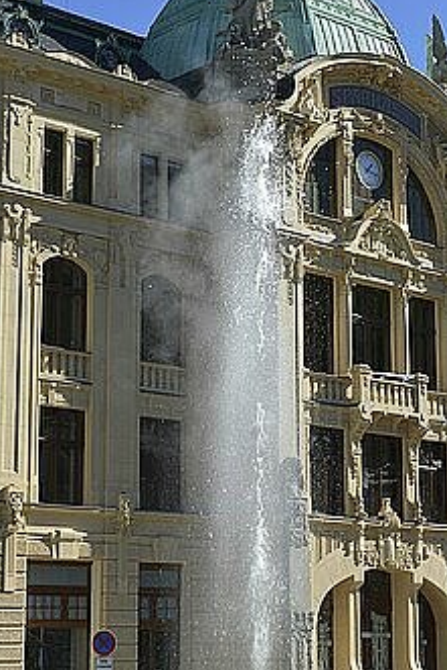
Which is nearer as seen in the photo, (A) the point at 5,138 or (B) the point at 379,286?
(A) the point at 5,138

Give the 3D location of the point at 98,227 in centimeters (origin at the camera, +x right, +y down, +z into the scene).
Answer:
(-349, -298, 4100)

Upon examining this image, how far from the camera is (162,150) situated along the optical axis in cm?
4305

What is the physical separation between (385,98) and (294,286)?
27.5 ft

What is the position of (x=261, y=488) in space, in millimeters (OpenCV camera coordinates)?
(1073, 4291, 41041)

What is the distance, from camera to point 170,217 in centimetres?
4271

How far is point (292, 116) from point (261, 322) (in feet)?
21.7

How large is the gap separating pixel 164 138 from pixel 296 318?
6.73m

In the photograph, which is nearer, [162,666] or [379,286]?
[162,666]

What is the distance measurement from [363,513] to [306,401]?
4.07m

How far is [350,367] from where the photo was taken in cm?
4606

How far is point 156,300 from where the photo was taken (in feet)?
139

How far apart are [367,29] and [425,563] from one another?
61.0ft

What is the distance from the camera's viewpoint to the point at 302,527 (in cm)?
4296

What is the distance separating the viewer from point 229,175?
43996 mm

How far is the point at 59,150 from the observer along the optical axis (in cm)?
4090

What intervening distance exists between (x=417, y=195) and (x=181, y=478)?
583 inches

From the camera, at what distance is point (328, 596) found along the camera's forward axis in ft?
148

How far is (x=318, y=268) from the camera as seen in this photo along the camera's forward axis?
45947mm

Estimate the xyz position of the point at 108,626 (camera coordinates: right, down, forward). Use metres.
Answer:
(-3.09, 7.81, 39.43)
